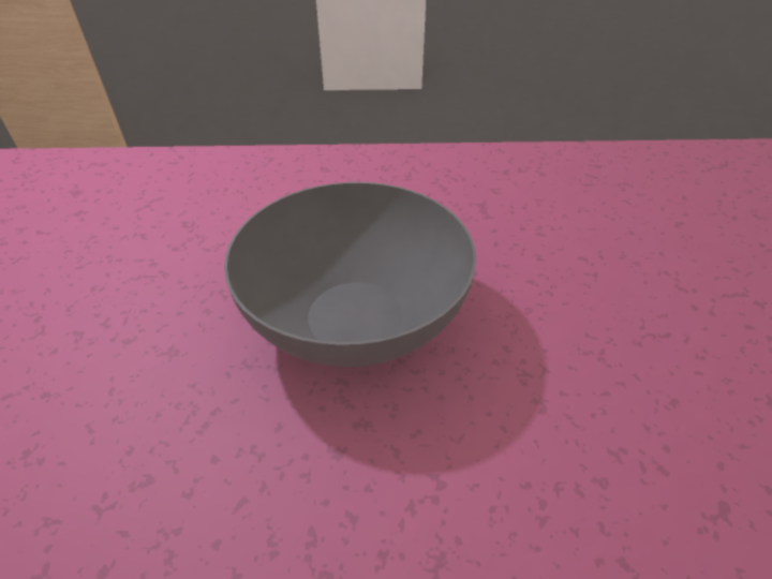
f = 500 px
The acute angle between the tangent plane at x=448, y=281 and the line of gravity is 36 deg.
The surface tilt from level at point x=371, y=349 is 85 deg.
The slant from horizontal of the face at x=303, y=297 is 34 deg.
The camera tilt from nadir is 46 deg.
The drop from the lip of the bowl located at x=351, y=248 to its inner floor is 0.075 m.
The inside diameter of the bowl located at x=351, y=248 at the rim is 0.187 m.
